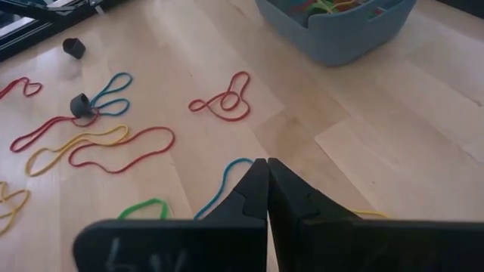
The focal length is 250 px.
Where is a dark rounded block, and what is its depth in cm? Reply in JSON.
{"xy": [74, 48], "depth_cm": 44.3}
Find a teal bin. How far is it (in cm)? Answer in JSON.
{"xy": [335, 37], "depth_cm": 24.5}
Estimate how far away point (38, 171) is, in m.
0.315
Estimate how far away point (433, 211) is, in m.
0.184
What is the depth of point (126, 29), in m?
0.464
